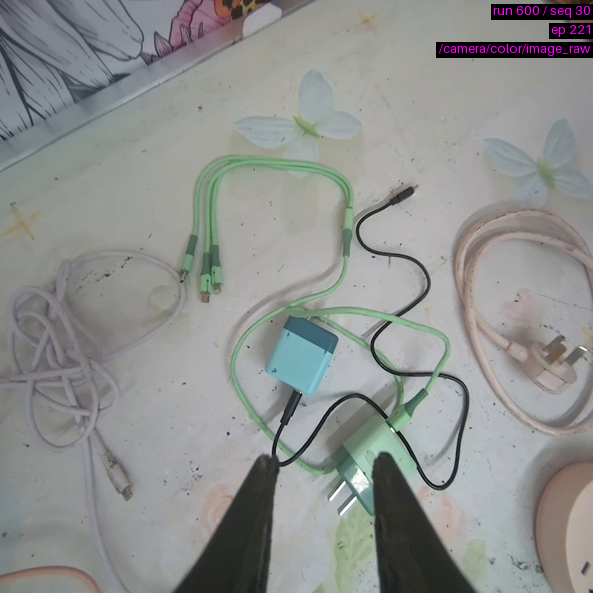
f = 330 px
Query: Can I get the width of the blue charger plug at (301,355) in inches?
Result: Maybe 1.6 inches.
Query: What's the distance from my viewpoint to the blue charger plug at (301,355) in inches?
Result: Close to 9.4 inches.
